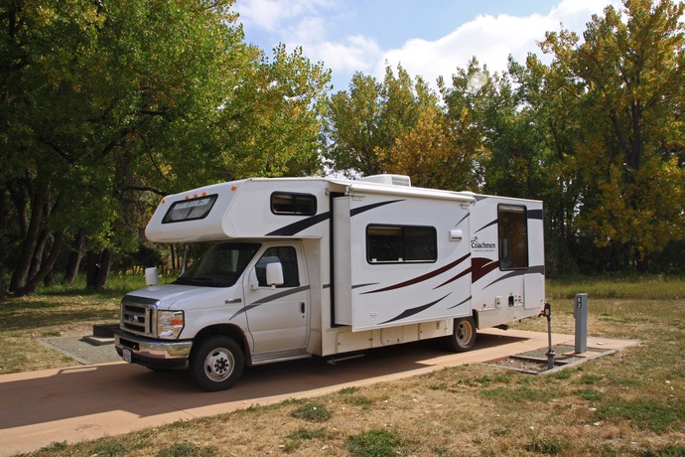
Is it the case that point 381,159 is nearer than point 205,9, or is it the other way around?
point 205,9

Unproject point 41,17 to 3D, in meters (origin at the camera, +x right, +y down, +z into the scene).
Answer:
(-7.25, -5.08, 13.76)

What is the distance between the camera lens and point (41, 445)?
5.72 metres

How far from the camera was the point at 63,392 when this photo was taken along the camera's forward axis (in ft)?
25.9

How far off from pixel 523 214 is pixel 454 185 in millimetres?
19267

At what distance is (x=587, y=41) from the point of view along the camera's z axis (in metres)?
30.0

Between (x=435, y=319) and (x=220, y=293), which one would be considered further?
(x=435, y=319)

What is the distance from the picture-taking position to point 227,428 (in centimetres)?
605

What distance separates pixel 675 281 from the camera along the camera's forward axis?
23.0 m

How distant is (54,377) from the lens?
8875mm

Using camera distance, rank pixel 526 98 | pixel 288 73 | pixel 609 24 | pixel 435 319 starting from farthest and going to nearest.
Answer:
pixel 526 98, pixel 609 24, pixel 288 73, pixel 435 319

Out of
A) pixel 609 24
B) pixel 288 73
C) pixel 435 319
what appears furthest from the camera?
pixel 609 24

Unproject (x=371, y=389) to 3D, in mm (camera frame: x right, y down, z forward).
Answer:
(394, 2170, 7688)

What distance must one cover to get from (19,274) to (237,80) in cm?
1123

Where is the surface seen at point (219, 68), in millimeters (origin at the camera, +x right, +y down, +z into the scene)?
(-3620, -4733, 16875)

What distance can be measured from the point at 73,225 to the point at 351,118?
22542mm

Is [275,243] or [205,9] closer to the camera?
[275,243]

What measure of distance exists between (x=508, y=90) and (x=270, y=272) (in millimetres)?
32174

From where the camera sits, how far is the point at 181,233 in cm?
846

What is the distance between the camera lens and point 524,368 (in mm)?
9070

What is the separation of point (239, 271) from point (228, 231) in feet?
2.42

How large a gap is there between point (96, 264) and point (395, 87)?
801 inches

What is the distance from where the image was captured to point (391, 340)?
31.0ft
